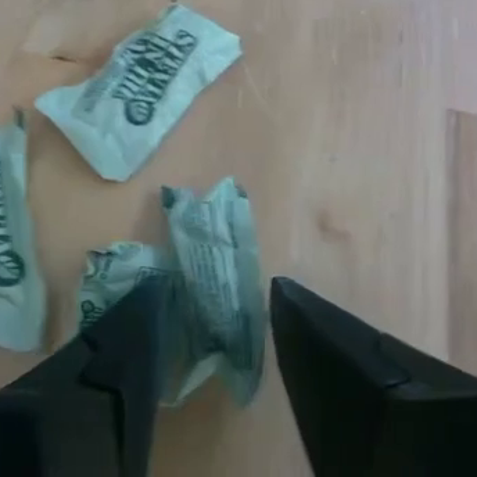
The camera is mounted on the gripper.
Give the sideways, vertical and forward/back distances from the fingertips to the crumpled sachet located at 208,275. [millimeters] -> left by 5; up by 10; back by 4
